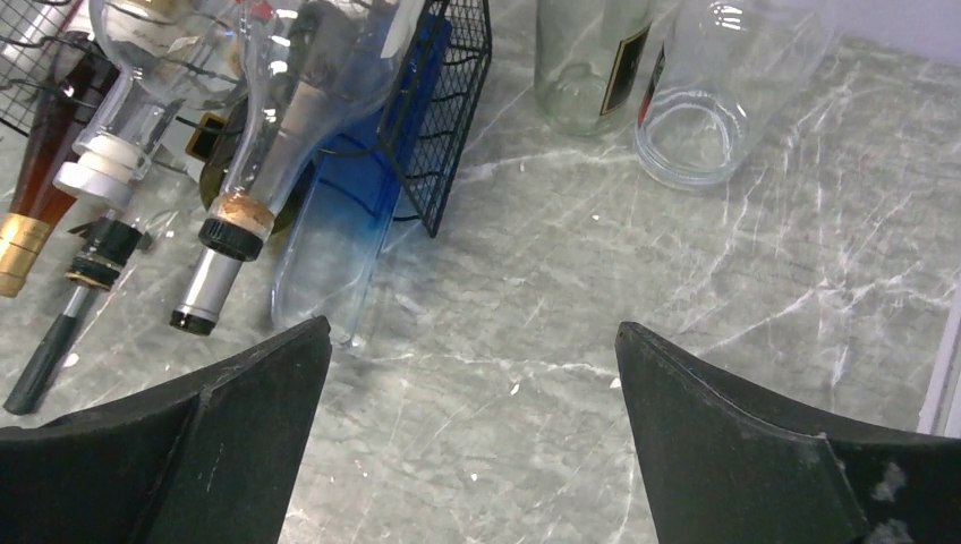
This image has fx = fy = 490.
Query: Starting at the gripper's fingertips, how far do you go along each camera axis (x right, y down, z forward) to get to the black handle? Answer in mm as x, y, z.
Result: -357, 64, 236
